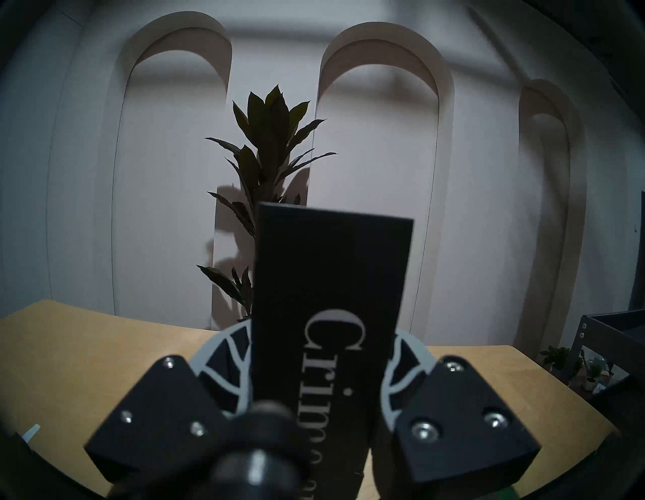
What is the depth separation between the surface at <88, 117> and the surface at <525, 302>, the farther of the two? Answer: 1.6 ft
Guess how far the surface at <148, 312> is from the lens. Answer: 5.1 ft
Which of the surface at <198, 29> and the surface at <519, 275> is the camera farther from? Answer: The surface at <519, 275>
